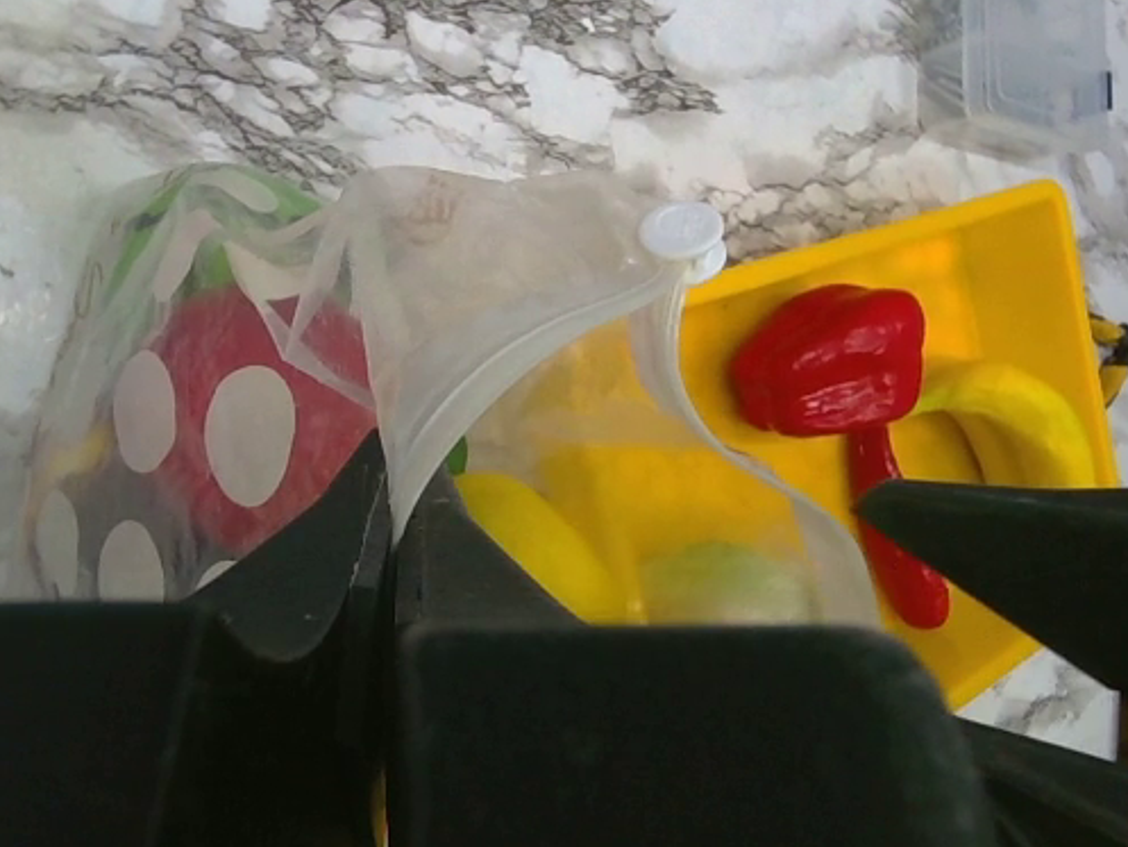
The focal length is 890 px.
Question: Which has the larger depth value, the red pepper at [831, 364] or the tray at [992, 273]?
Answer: The farther one is the tray.

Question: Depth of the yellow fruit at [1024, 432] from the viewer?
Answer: 48.8 centimeters from the camera.

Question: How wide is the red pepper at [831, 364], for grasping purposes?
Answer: Best guess: 8.8 centimeters.

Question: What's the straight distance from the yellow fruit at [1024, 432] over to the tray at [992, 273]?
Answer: My estimate is 10.9 centimeters.

